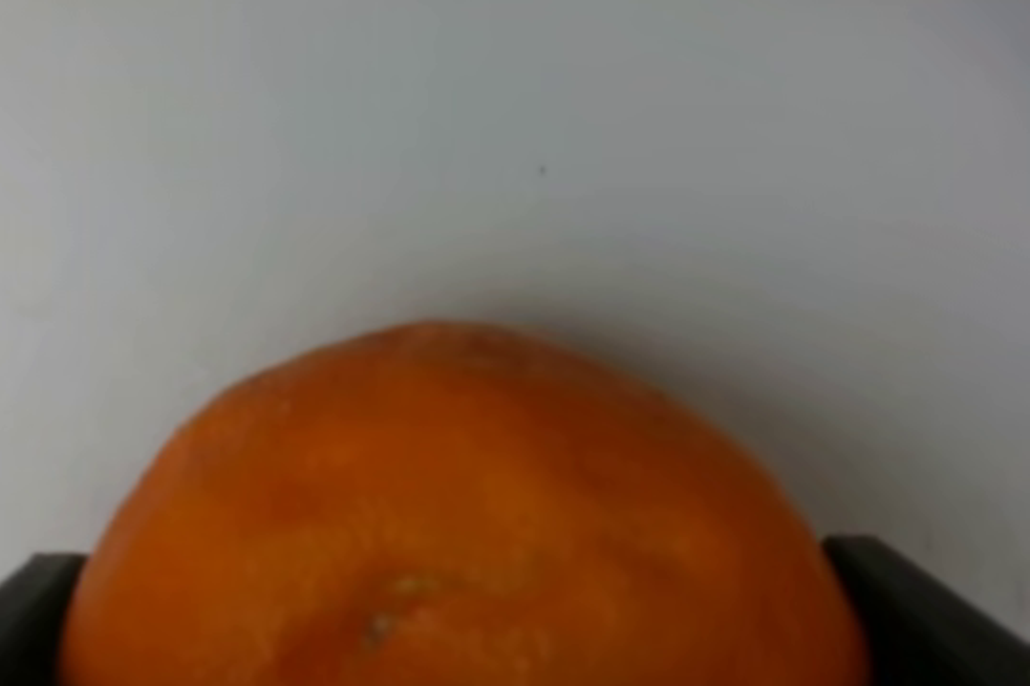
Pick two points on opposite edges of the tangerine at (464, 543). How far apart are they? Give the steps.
Physical size: about 6.1 cm
Edge pixels: (102, 543), (815, 543)
Apparent size = 815 - 102 = 713 px
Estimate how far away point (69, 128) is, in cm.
14.8
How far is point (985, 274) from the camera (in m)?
0.143
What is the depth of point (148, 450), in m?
0.147
